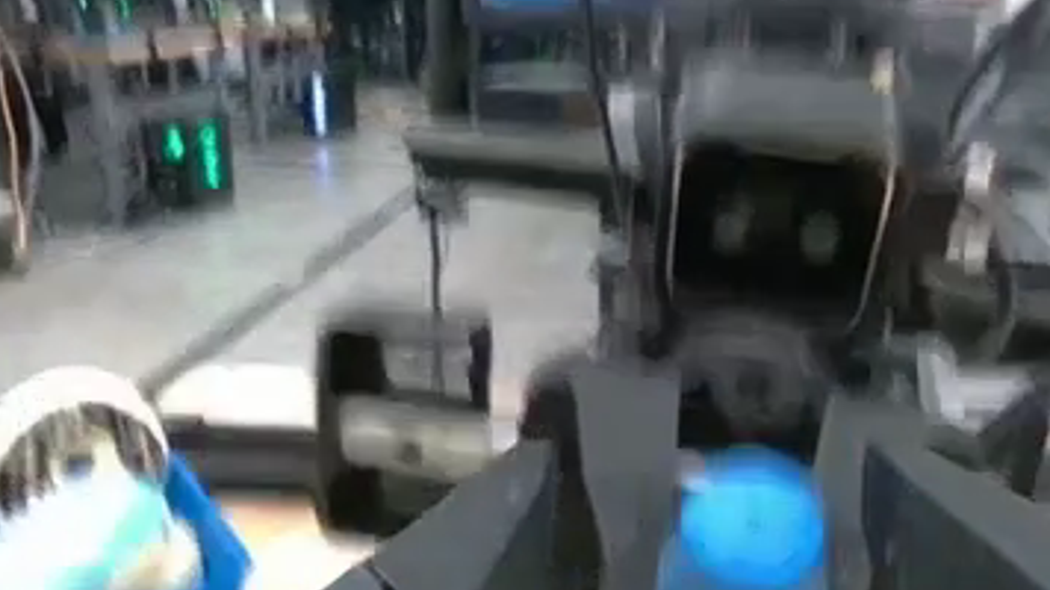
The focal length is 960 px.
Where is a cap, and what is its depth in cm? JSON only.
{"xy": [744, 526], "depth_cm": 10.0}
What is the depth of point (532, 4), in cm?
94.3
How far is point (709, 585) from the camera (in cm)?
10.0
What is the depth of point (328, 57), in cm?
536.1
